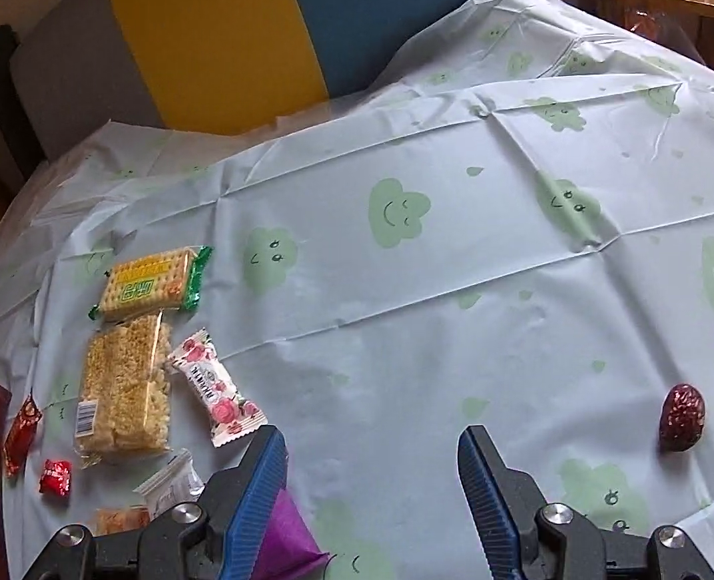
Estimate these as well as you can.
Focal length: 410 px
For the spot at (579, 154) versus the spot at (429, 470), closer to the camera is the spot at (429, 470).
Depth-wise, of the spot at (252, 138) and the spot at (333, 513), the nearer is the spot at (333, 513).
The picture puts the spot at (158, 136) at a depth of 76 centimetres.
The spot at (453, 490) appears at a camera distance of 17 centimetres.
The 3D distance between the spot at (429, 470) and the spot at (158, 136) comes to 85 centimetres.
